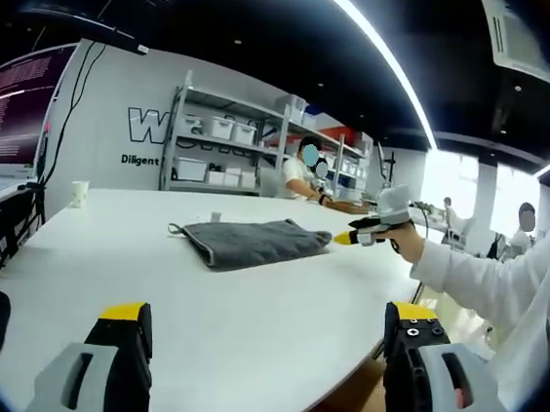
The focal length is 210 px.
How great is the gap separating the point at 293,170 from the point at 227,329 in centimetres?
200.9

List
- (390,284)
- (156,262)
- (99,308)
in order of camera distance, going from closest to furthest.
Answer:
(99,308) → (156,262) → (390,284)

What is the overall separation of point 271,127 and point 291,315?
10.939 feet

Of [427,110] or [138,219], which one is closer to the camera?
[138,219]

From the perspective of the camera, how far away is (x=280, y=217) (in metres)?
0.89

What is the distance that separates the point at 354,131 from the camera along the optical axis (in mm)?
5066

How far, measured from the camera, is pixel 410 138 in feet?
16.06

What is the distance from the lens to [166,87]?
2.18 metres

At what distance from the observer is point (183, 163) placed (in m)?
2.34

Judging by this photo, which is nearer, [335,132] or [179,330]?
[179,330]

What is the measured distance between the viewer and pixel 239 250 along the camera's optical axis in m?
0.37

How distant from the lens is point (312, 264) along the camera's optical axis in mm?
427

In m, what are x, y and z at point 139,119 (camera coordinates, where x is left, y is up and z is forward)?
(1.722, 1.148, 2.071)

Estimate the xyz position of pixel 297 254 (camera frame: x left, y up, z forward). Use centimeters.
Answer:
(-5.2, -10.9, 45.4)

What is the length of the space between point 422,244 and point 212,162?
2.79 metres

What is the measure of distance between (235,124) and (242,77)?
1183mm

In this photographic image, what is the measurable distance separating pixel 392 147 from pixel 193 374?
6915 millimetres

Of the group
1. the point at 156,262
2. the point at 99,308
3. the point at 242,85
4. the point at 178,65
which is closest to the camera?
the point at 99,308

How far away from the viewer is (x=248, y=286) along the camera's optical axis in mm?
297

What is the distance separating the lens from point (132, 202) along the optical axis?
68.3 cm

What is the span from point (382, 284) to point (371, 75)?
3.87m

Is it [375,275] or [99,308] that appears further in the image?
[375,275]

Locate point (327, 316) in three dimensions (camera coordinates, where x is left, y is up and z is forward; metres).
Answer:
(-0.073, -0.150, 0.248)
